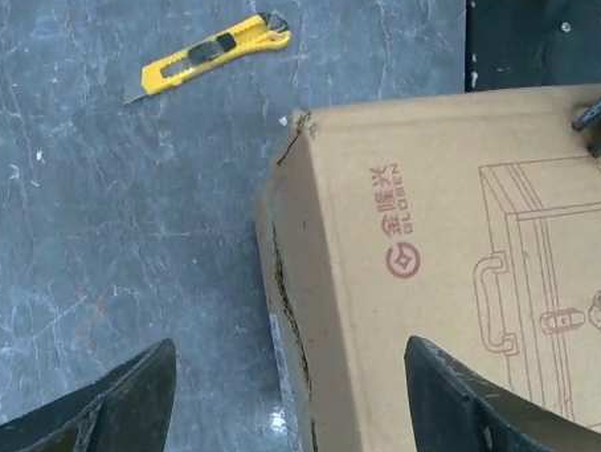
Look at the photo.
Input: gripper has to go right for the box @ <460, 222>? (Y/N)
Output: Y
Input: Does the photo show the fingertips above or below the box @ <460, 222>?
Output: below
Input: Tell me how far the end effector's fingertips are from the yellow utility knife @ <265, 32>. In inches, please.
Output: 14.2 inches
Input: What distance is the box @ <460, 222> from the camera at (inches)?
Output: 8.8 inches
